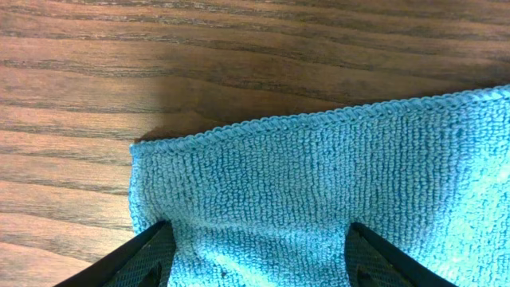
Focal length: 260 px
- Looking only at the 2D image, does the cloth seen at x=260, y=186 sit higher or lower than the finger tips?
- higher
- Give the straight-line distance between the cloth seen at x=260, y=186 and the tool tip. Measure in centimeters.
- 2.1 cm
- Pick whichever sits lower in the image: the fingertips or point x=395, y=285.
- point x=395, y=285
